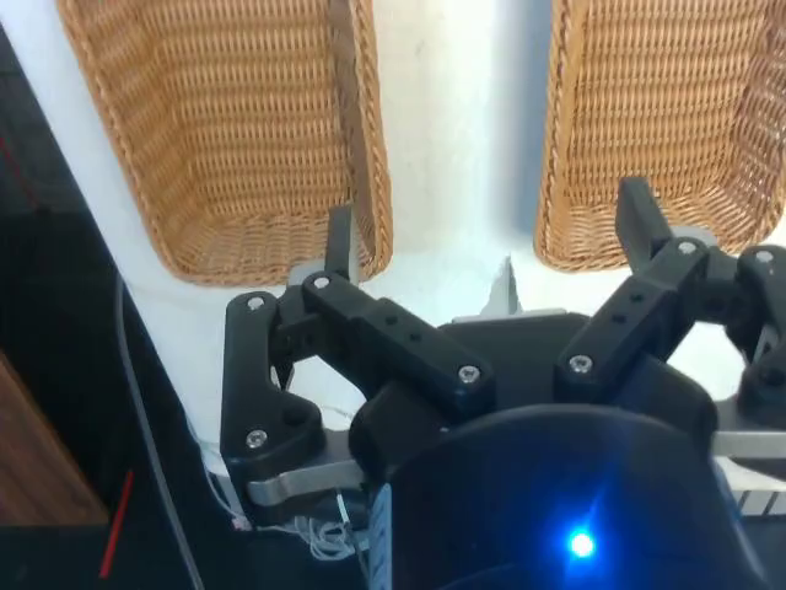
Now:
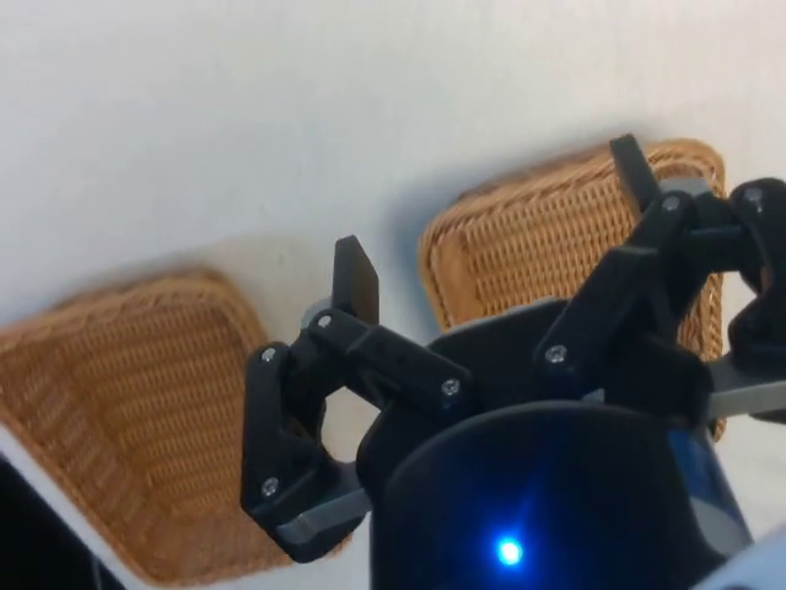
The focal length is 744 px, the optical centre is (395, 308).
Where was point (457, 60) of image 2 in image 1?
out of view
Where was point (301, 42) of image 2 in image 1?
out of view
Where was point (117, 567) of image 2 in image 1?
[129, 267]
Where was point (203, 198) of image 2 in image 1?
out of view
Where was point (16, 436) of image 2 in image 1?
[80, 57]
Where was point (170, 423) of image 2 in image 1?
[228, 105]
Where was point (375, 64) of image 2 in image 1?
out of view
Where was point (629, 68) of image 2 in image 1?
out of view
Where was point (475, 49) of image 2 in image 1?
out of view
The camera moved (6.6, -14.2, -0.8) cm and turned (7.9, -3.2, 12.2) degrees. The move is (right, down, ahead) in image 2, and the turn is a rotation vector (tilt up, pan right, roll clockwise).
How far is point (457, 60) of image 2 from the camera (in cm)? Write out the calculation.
Match in image 1: out of view, so can't triangulate
Depth ~ 46.0 cm
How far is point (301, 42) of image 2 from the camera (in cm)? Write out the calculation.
Match in image 1: out of view, so can't triangulate
Depth ~ 44.7 cm
